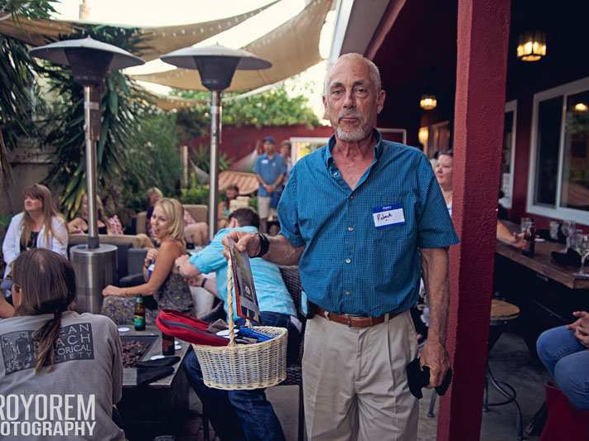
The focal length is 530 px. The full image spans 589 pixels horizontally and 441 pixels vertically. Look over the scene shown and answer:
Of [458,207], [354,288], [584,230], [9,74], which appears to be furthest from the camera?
[9,74]

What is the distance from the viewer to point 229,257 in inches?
69.4

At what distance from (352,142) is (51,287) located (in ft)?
3.89

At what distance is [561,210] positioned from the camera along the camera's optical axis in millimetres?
6260

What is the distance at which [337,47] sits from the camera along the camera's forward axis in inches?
249

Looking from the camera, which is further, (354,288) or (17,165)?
(17,165)

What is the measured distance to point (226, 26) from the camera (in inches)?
285

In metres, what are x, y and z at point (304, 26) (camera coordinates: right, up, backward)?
(0.14, 2.73, -7.46)

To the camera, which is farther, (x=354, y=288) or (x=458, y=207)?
(x=458, y=207)

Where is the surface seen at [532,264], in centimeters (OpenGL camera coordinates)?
(153, -28, -340)

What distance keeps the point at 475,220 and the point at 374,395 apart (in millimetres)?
875

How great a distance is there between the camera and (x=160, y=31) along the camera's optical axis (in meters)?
7.41

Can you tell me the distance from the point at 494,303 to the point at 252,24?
626cm

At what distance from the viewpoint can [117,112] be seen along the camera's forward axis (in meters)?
8.30

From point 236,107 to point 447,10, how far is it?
13.3 m

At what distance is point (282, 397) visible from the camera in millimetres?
3817

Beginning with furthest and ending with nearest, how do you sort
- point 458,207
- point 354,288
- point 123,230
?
point 123,230, point 458,207, point 354,288

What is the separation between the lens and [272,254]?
202 centimetres

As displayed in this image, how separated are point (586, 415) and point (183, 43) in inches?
284

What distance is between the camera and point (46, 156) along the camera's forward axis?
8691 millimetres

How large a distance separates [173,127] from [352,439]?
1233cm

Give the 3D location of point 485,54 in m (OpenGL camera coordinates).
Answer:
(0.78, 0.68, -2.15)

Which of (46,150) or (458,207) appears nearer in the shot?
(458,207)
